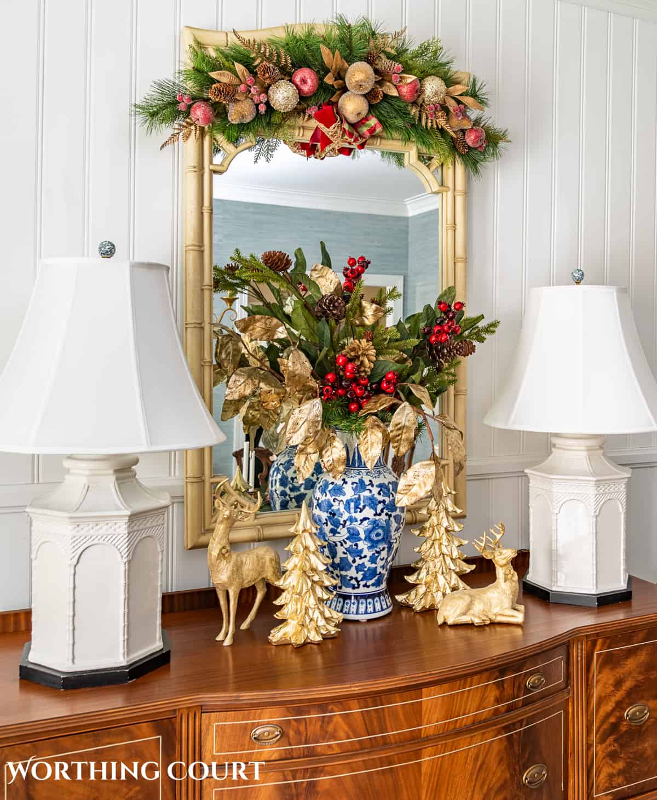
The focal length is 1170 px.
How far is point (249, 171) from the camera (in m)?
2.625
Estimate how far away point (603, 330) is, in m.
2.610
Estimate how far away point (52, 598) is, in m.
2.184
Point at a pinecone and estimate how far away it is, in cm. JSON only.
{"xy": [449, 351], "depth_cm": 246.5}
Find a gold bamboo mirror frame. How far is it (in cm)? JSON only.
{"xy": [201, 297], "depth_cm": 257.8}
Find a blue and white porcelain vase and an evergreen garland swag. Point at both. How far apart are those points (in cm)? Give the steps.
Blue and white porcelain vase: pixel (359, 532), depth ≈ 244.3 cm
Evergreen garland swag: pixel (328, 53), depth ≈ 259.6 cm
Difference in the image plane ≈ 104.8 cm
Depth difference = 259.6 − 244.3 = 15.3 cm
Straight-line distance = √(difference in the image plane² + depth difference²) = √(104.8² + 15.3²) = 105.9 cm
